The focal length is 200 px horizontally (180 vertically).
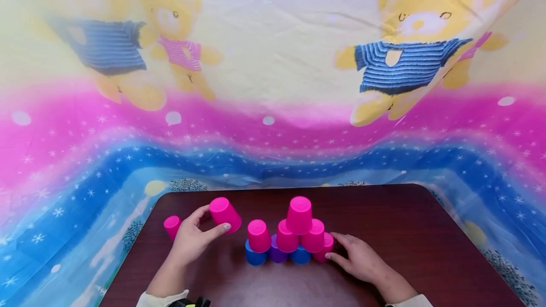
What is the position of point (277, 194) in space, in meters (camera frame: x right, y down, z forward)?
(0.032, 0.185, 0.813)

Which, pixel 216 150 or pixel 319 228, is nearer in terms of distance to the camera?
pixel 319 228

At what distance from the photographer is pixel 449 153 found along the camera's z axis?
0.650 meters

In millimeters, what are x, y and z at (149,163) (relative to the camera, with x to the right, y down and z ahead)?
(-391, 37, 654)

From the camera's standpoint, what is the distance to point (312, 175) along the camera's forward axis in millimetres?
664

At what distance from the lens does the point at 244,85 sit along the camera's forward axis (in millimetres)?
416

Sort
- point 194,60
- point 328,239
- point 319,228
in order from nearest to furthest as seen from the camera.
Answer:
point 194,60 → point 319,228 → point 328,239

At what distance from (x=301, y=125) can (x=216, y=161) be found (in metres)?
0.316

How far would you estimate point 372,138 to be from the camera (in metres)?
0.540

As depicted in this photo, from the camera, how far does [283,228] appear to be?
1.519 ft

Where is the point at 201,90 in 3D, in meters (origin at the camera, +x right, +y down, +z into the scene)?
(-0.154, -0.158, 0.451)

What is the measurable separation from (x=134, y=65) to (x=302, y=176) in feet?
1.788

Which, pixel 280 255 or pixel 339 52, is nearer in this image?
pixel 339 52

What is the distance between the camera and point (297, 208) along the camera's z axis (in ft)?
1.313

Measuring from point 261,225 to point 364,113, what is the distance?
37.0cm

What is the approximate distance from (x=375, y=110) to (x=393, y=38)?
0.498 feet

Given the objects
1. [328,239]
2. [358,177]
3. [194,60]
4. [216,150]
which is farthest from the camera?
[358,177]

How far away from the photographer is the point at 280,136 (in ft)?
1.670

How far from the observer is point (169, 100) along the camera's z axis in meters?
0.489

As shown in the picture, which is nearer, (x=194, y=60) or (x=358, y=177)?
(x=194, y=60)

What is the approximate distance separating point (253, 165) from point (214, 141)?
5.56 inches

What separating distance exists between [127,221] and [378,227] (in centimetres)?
76.7

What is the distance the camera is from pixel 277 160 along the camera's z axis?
586mm
